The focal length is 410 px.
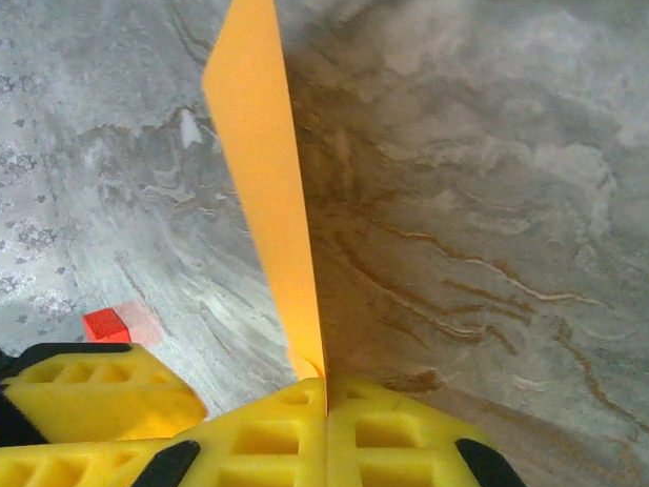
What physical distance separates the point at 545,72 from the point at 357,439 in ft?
0.239

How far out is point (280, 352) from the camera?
177mm

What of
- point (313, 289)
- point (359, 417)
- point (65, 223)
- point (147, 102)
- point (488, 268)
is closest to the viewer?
point (359, 417)

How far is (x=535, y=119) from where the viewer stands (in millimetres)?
77

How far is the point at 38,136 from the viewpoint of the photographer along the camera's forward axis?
22.41 inches

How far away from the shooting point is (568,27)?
0.070 meters

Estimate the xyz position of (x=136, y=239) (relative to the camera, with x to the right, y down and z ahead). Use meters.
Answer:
(-0.143, -0.003, 0.309)

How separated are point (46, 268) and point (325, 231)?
2.166 feet

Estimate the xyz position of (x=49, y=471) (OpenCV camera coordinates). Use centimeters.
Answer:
(-7.2, 6.0, 10.7)

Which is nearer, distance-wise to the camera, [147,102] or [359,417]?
[359,417]

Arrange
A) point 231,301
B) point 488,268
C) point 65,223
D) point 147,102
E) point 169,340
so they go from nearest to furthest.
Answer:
1. point 488,268
2. point 231,301
3. point 147,102
4. point 169,340
5. point 65,223

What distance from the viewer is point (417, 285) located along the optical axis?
110mm

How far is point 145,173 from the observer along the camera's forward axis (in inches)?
10.06

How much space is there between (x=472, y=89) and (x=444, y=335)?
0.060m

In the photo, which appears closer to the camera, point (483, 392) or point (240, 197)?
point (483, 392)

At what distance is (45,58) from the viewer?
1.339 feet

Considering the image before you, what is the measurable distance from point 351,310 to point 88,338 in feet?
1.292

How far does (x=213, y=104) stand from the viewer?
168 mm

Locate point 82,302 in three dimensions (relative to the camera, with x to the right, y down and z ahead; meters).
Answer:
(-0.373, 0.091, 0.627)

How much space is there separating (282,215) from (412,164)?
0.189 feet

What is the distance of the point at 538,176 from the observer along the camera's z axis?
7.9 centimetres

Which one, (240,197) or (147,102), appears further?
(147,102)

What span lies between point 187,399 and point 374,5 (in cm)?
12.8
